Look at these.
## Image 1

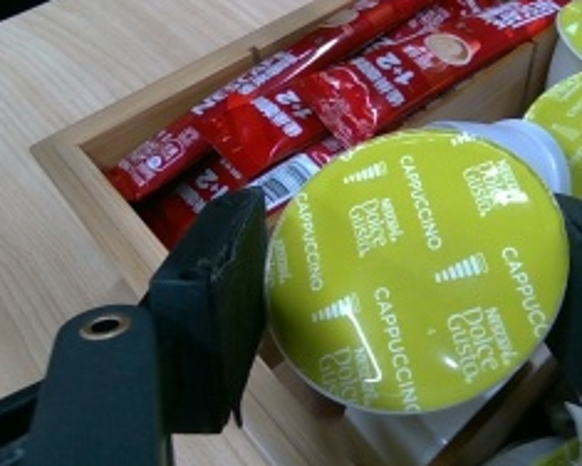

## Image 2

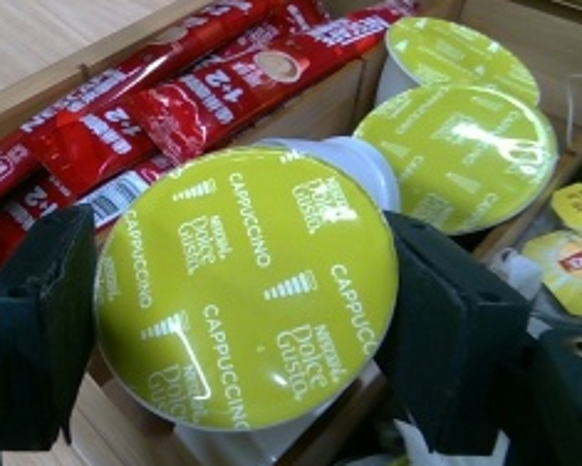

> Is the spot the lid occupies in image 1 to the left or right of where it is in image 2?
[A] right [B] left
A
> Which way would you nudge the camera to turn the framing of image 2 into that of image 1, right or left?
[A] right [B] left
B
